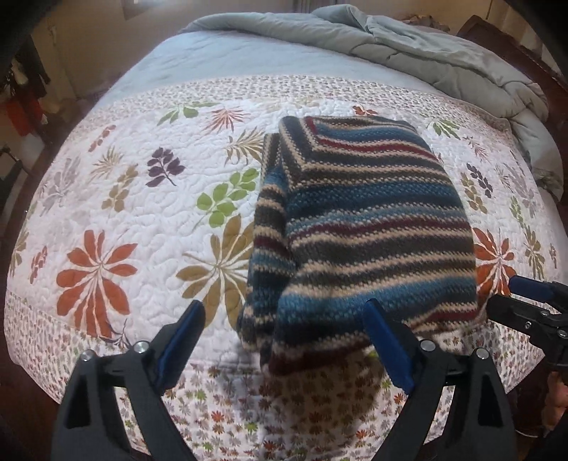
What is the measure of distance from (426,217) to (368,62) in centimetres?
78.1

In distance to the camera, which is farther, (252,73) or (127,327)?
(252,73)

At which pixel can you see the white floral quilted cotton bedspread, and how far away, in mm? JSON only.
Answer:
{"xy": [141, 212], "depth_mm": 252}

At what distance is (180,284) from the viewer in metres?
0.218

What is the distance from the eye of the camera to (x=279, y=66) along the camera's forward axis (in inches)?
20.30

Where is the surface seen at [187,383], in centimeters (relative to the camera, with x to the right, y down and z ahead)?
(-9.9, 14.9, 17.4)

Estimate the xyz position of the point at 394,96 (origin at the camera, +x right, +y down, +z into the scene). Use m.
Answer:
(0.295, -0.380, 0.431)

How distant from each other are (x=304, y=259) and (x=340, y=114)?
351 mm

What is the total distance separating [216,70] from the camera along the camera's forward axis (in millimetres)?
509

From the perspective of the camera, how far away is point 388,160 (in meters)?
0.202

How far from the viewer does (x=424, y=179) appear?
18.5 centimetres

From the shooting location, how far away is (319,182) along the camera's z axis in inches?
7.43

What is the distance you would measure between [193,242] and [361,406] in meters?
0.267

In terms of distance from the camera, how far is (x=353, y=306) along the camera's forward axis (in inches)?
5.96

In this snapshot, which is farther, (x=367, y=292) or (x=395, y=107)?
(x=395, y=107)

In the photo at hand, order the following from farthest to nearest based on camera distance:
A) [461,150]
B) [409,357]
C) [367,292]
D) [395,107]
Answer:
[395,107] → [461,150] → [367,292] → [409,357]

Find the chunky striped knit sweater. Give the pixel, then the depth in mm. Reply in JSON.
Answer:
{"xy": [359, 227], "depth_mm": 182}

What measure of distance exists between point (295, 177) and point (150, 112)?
44.2 cm

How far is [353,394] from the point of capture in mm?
179
